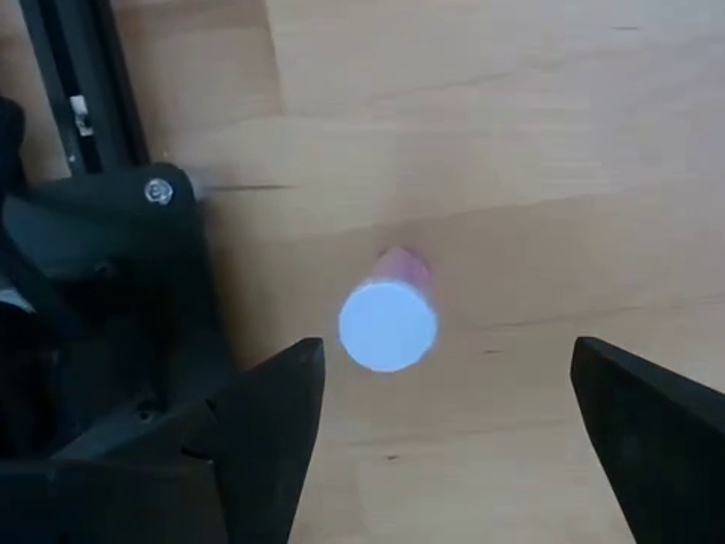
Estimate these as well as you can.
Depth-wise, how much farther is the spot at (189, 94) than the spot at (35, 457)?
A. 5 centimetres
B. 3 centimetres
A. 5 centimetres
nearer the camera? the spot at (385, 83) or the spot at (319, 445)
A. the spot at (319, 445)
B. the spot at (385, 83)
B. the spot at (385, 83)
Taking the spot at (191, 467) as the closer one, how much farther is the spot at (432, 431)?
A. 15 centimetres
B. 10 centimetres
A. 15 centimetres
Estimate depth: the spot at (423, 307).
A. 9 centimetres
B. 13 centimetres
B. 13 centimetres
